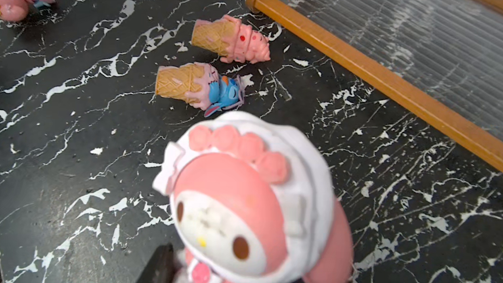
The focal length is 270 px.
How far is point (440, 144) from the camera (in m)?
0.23
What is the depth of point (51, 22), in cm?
29.3
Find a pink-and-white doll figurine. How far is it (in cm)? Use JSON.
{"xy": [245, 180], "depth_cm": 6.8}
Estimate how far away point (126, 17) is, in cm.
29.7
